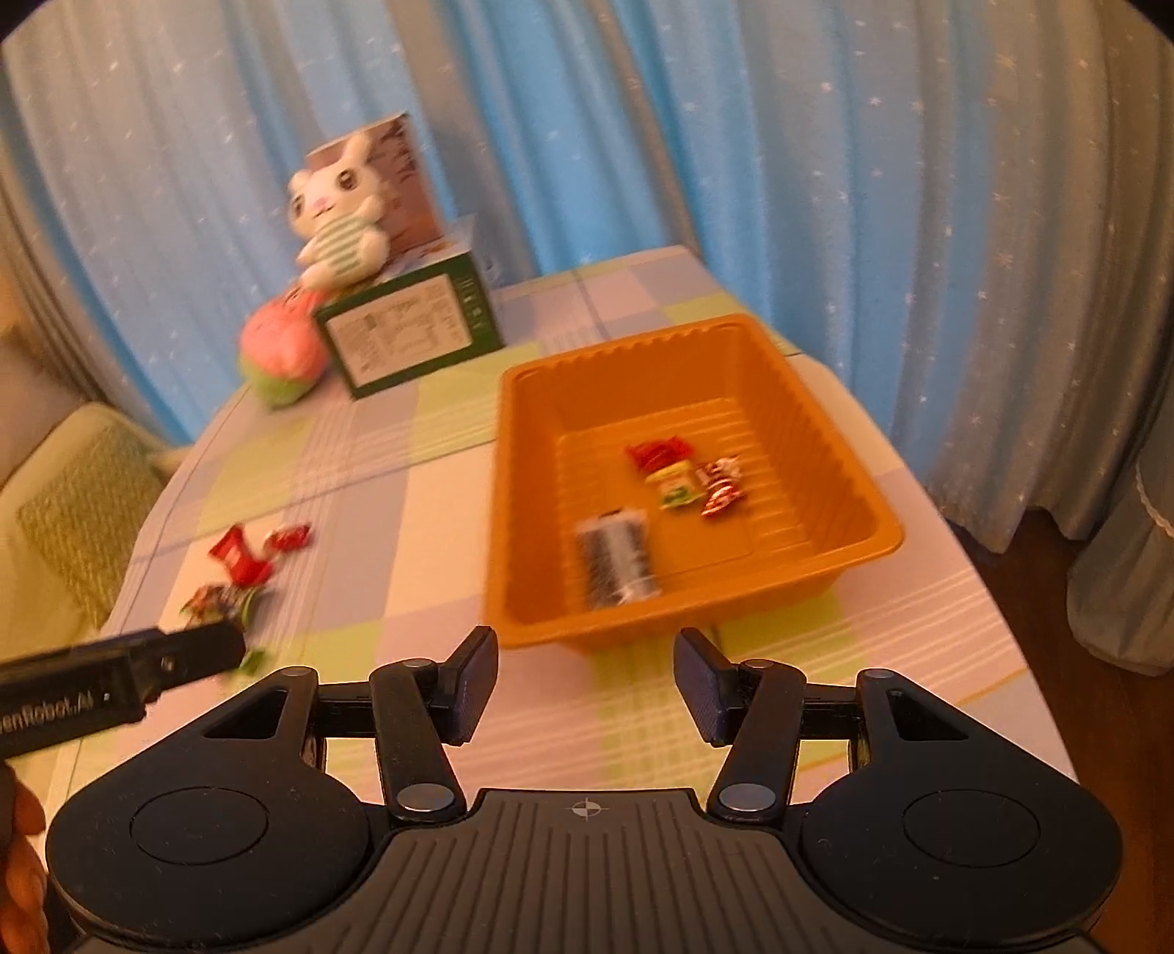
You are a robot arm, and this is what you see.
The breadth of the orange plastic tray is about eight inches.
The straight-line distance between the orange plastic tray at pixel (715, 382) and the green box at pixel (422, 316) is thirteen inches.
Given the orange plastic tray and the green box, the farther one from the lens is the green box.
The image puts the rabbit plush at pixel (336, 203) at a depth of twenty inches.
